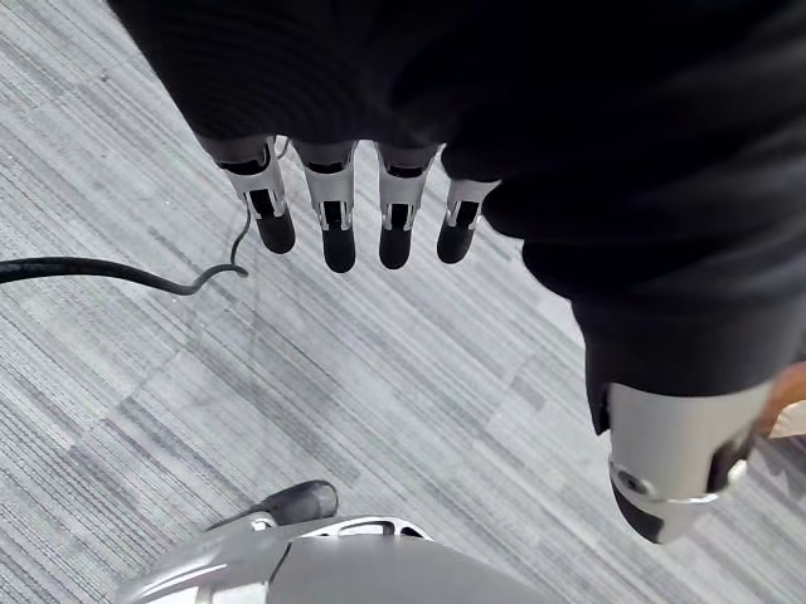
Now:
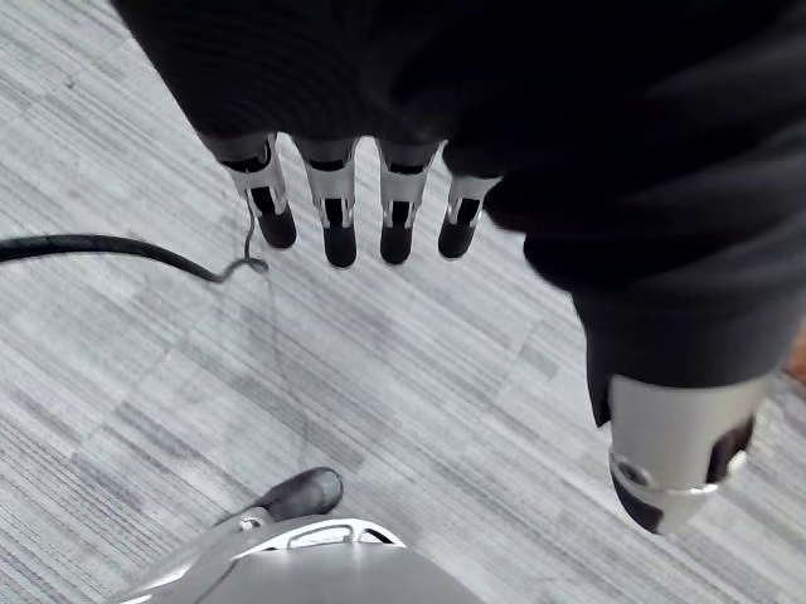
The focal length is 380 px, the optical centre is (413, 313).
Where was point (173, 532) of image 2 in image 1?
[166, 534]
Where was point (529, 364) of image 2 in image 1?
[519, 395]
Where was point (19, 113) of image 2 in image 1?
[50, 99]
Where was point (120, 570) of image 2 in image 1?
[109, 569]
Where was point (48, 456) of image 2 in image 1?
[46, 446]
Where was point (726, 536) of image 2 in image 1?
[685, 573]
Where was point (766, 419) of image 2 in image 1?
hidden
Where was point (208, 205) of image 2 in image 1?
[231, 213]
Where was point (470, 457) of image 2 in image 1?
[460, 480]
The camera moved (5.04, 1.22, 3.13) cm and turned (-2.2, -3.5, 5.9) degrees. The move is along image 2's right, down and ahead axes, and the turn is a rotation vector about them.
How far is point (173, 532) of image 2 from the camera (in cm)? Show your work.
In image 1: (166, 534)
Lens distortion: small
With the camera's turn undone = (166, 534) rotated by (2.2, 3.5, -5.9) degrees = (224, 529)
Parallax in x = 224 - 173 = 51 px
Pixels from centre = 224 - 413 = -189 px
Depth = (focal length · move right - pixels from centre · move ahead) / parallax = (380 · 5.04 - (-189) · 3.13) / 51 = (1915.2 - (-591.57)) / 51 = 2506.77 / 51 = 49.2 cm
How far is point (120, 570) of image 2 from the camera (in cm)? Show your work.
In image 1: (109, 569)
Lens distortion: small
With the camera's turn undone = (109, 569) rotated by (2.2, 3.5, -5.9) degrees = (177, 565)
Parallax in x = 177 - 120 = 57 px
Pixels from centre = 177 - 413 = -236 px
Depth = (focal length · move right - pixels from centre · move ahead) / parallax = (380 · 5.04 - (-236) · 3.13) / 57 = (1915.2 - (-738.68)) / 57 = 2653.88 / 57 = 46.6 cm
